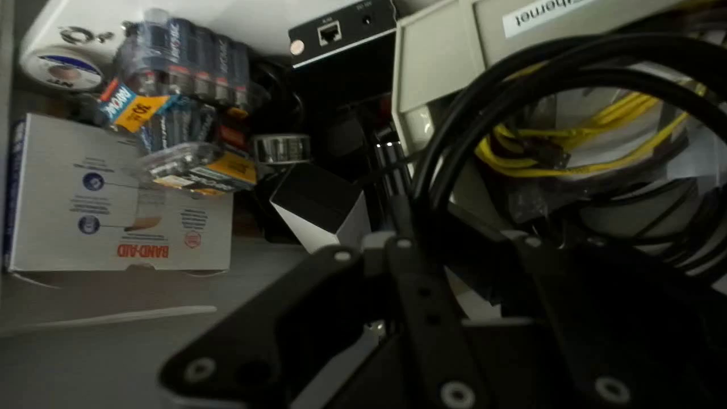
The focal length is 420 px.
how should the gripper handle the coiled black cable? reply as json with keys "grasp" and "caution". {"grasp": "pinch several loops of the coil together", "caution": "lift slowly so it doesn't snag on nearby things"}
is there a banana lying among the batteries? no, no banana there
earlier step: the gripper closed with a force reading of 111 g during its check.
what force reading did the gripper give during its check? it read 111 g during the check.
Camera distance of the bin at <443, 57>? Use a full sentence. The depth of the bin at <443, 57> is 306 millimeters.
How far is pixel <299, 76> from me, looking through this camera? Use a full sentence. The depth of pixel <299, 76> is 347 millimeters.
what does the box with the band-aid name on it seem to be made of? it looks like it's made of thin cardboard.
